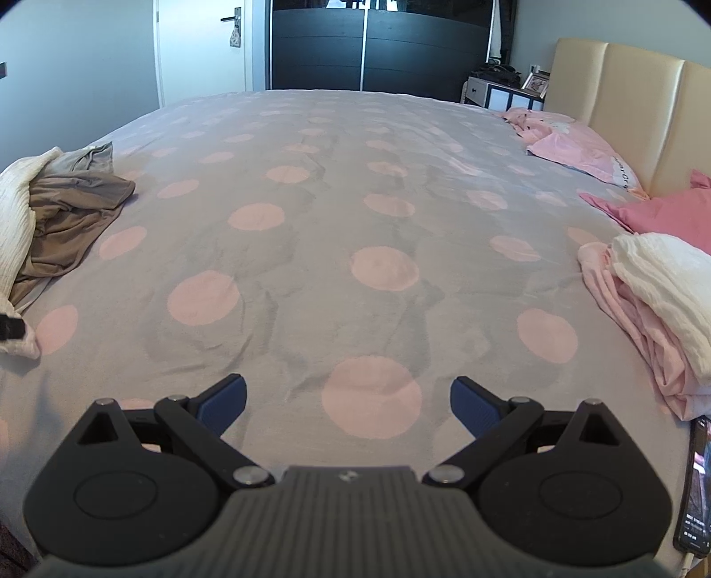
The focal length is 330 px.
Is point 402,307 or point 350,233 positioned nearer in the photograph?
point 402,307

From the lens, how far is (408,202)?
45.9 centimetres

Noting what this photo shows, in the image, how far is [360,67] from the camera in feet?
6.53

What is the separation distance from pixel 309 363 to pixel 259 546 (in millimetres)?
211

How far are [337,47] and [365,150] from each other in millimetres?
1961

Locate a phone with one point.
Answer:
(693,489)

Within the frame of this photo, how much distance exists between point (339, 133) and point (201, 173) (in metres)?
0.36

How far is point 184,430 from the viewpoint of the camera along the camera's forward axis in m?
0.07

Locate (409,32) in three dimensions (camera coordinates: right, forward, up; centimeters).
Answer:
(42.4, 176.7, 187.5)

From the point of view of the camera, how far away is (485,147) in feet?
2.52

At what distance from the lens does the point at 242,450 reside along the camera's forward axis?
19.0cm

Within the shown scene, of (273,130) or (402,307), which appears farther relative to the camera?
(273,130)

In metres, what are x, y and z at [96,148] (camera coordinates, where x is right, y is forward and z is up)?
(-0.451, 0.422, 0.268)

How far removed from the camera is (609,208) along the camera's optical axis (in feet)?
1.78

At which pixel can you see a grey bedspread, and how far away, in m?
(356,187), 0.490 m

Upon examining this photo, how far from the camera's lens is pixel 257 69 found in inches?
78.06

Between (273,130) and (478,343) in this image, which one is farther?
(273,130)

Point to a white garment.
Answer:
(662, 285)

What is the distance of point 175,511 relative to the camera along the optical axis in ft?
0.14

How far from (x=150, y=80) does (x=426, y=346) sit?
114.70 inches
